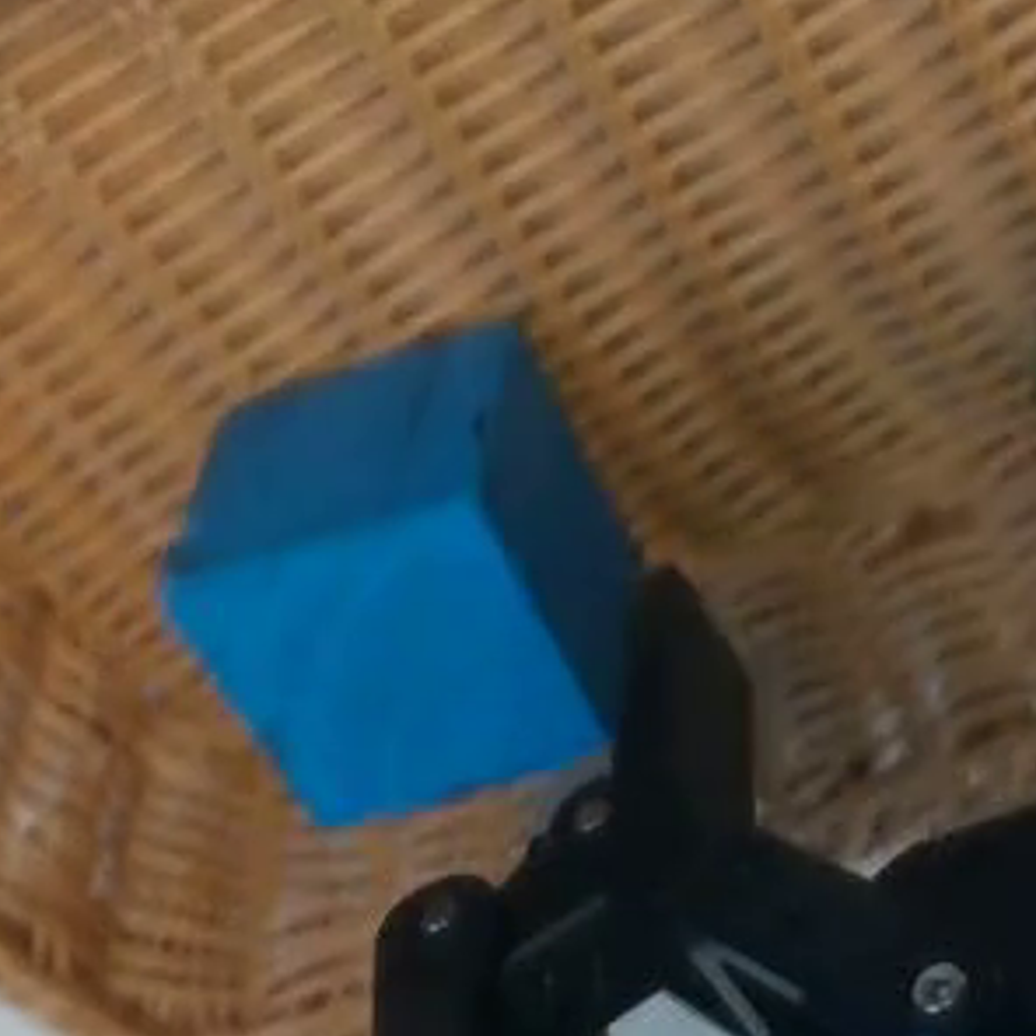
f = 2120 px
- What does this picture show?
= It shows a blue cube next to my black gripper, with woven wicker behind it.
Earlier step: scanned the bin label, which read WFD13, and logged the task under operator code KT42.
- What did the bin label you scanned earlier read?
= The bin label read WFD13.
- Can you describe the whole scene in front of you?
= A blue cube is in view against a tan woven wicker surface that looks like the inside of a basket. My black gripper reaches in from the lower right, with one of its fingers right beside the cube. The image is somewhat blurry.
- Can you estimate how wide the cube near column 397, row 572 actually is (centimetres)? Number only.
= 6.8
